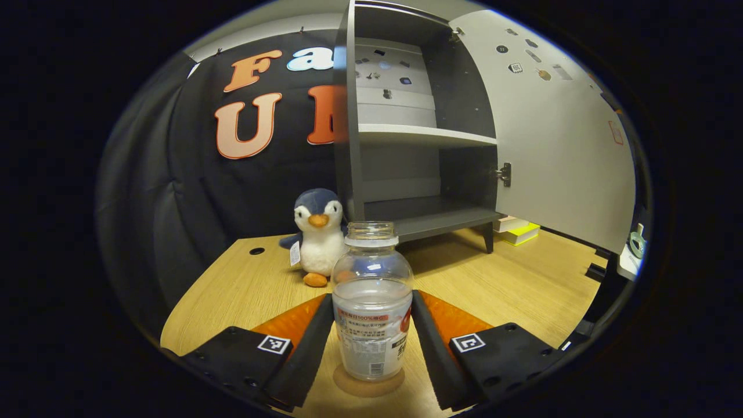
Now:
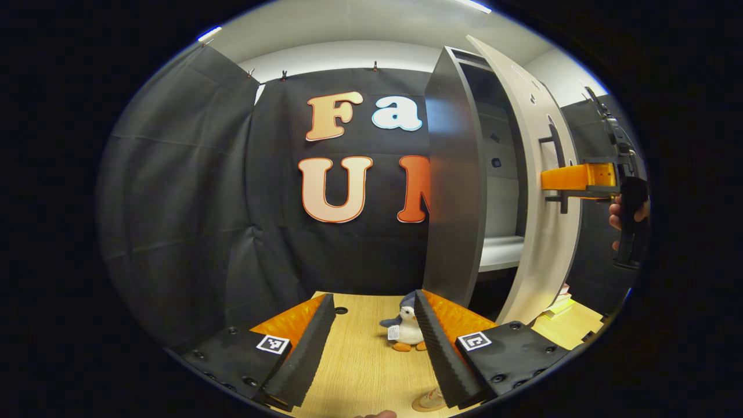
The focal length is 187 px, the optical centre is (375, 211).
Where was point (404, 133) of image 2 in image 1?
[316, 72]
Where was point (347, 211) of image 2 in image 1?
[257, 143]
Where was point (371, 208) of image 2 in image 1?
[280, 135]
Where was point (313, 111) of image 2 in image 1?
[235, 70]
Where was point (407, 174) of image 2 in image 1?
[315, 101]
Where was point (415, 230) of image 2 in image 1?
[327, 152]
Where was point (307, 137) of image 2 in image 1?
[225, 89]
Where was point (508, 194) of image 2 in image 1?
[421, 107]
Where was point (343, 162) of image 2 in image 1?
[255, 101]
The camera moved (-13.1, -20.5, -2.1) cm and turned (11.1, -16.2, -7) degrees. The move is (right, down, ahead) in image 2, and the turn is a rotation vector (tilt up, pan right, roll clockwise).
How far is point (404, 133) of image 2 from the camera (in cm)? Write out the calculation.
Same point in image 1: (316, 72)
Lens distortion: too large to triangulate
Estimated depth ~ 73.3 cm
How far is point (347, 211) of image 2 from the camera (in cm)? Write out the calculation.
Same point in image 1: (257, 143)
Lens distortion: too large to triangulate
Estimated depth ~ 72.5 cm
